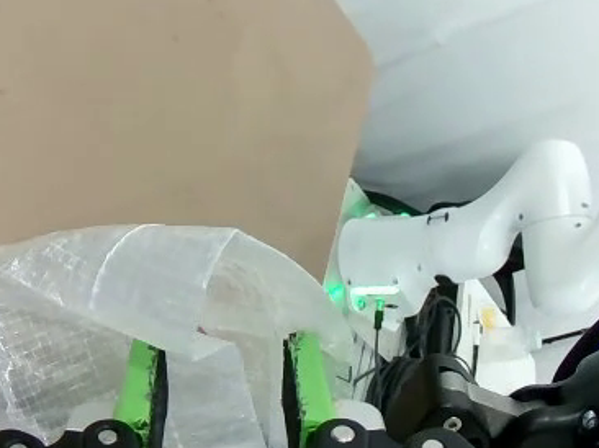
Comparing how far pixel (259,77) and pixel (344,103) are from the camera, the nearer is pixel (259,77).
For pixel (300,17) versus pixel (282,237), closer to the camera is pixel (282,237).
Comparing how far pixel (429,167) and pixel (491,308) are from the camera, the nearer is pixel (491,308).
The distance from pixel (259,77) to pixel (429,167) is 133 cm.
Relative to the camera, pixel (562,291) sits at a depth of 74 cm.
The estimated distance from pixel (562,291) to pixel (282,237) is 41 cm.
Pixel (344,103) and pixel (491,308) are 68 cm apart.
